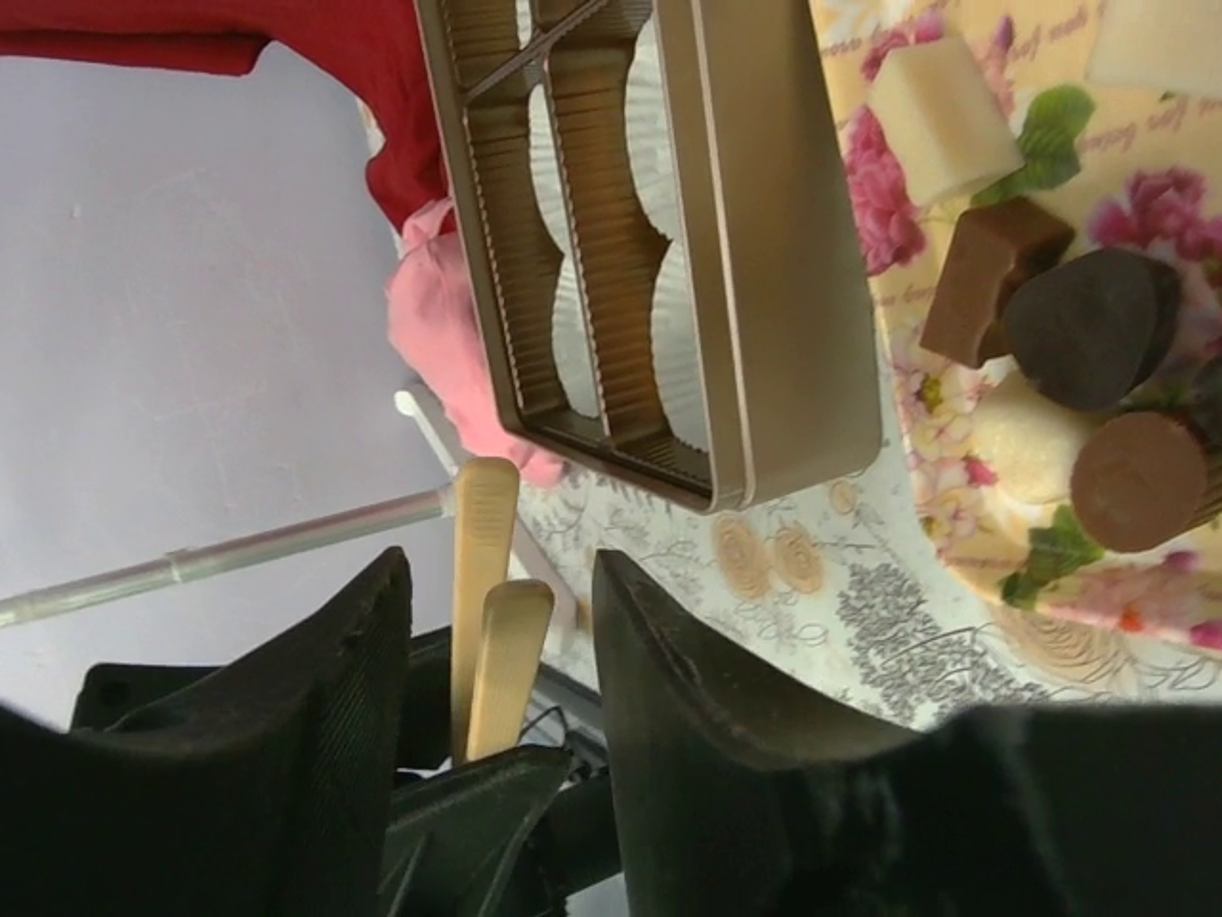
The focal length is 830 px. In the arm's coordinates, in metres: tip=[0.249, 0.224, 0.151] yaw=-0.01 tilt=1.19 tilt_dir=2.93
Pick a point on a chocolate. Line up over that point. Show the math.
Chocolate: at (1011, 237)
Where the gripper would land: (1031, 407)
Gap right in the picture ≈ -0.018 m
Gap up in the picture ≈ 0.034 m
Picture right, in the arm's axes = (cos(yaw), sin(yaw)) = (cos(-0.01), sin(-0.01)) = (1.000, -0.010)
Picture up, in the arm's axes = (-sin(yaw), cos(yaw)) = (0.010, 1.000)
Move = gap right × picture right + gap up × picture up = -0.018 × (1.000, -0.010) + 0.034 × (0.010, 1.000) = (-0.018, 0.034) m
New position = tip + move = (0.249, 0.224) + (-0.018, 0.034) = (0.231, 0.258) m
Length of the move = √((-0.018)² + 0.034²) = 0.038 m
Lined up before moving (within 0.02 m)? 0.038 ≥ 0.02, so no
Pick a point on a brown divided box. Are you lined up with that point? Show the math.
Brown divided box: at (768, 234)
Where the gripper would land: (1031, 407)
Gap right in the picture ≈ -0.080 m
Gap up in the picture ≈ 0.012 m
Picture right, in the arm's axes = (cos(yaw), sin(yaw)) = (cos(-0.01), sin(-0.01)) = (1.000, -0.010)
Picture up, in the arm's axes = (-sin(yaw), cos(yaw)) = (0.010, 1.000)
Move = gap right × picture right + gap up × picture up = -0.080 × (1.000, -0.010) + 0.012 × (0.010, 1.000) = (-0.080, 0.013) m
New position = tip + move = (0.249, 0.224) + (-0.080, 0.013) = (0.169, 0.237) m
Length of the move = √((-0.080)² + 0.013²) = 0.081 m
Lined up (within 0.02 m)? 0.081 ≥ 0.02, so no
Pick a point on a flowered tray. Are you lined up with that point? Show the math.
Flowered tray: at (1140, 170)
Where the gripper would land: (1031, 407)
Gap right in the picture ≈ -0.008 m (measured in the arm's xy plane; from this camera angle, the point appears right of the landing spot)
Gap up in the picture ≈ 0.049 m
Picture right, in the arm's axes = (cos(yaw), sin(yaw)) = (cos(-0.01), sin(-0.01)) = (1.000, -0.010)
Picture up, in the arm's axes = (-sin(yaw), cos(yaw)) = (0.010, 1.000)
Move = gap right × picture right + gap up × picture up = -0.008 × (1.000, -0.010) + 0.049 × (0.010, 1.000) = (-0.008, 0.049) m
New position = tip + move = (0.249, 0.224) + (-0.008, 0.049) = (0.241, 0.273) m
Length of the move = √((-0.008)² + 0.049²) = 0.050 m
Lined up (within 0.02 m)? 0.050 ≥ 0.02, so no
